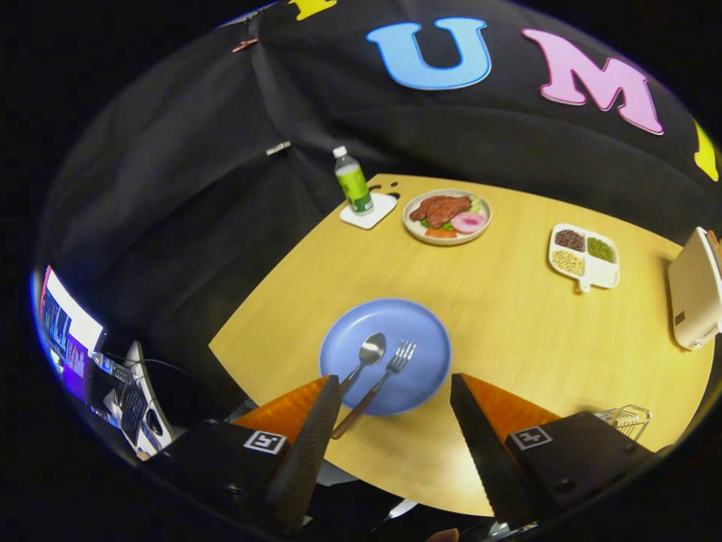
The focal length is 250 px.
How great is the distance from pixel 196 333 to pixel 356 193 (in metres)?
0.885

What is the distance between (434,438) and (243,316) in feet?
1.601

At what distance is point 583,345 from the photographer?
0.241m

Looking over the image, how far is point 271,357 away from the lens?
0.429 m

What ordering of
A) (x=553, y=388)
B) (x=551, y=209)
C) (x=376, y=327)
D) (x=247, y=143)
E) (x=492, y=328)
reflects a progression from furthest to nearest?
(x=247, y=143) → (x=551, y=209) → (x=376, y=327) → (x=492, y=328) → (x=553, y=388)

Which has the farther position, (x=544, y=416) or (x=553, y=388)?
(x=553, y=388)

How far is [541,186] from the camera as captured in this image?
521mm

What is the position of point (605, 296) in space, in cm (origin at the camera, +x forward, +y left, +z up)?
(27.0, -42.3, -4.6)

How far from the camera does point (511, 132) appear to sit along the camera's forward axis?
45.2 cm

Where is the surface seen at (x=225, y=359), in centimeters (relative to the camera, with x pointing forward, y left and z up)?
(45.8, 31.1, -21.6)

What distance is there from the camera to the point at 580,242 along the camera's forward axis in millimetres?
357

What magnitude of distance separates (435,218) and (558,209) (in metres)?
0.337

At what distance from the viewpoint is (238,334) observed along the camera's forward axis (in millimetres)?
496

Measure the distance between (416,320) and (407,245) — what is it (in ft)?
0.716

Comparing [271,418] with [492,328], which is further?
[492,328]

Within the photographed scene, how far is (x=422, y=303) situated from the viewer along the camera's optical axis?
41.2 centimetres

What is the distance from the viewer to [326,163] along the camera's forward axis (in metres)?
0.928
